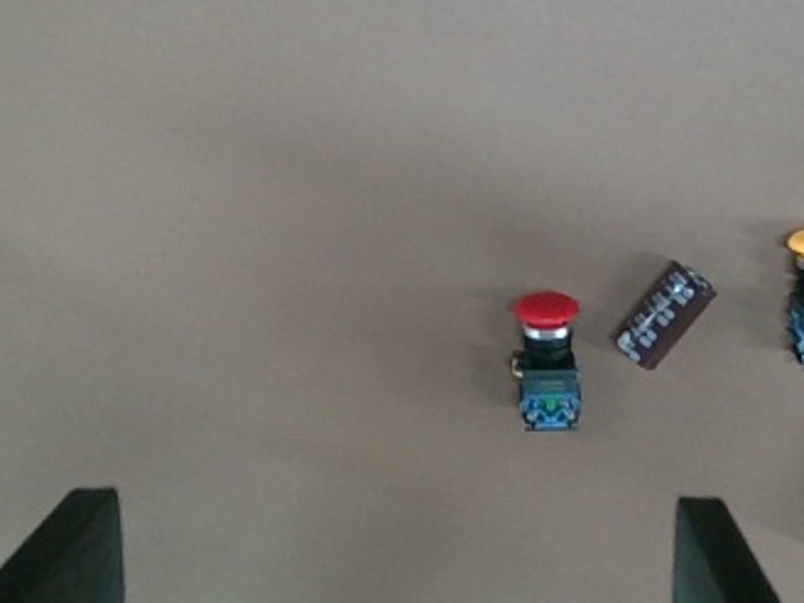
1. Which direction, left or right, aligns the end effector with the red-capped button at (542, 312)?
From what I can see, right.
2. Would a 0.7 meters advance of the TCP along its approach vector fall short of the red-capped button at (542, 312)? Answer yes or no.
no
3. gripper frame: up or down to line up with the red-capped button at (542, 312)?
Move the gripper down.
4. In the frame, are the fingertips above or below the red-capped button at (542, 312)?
The fingertips appear below the red-capped button at (542, 312) in the frame.
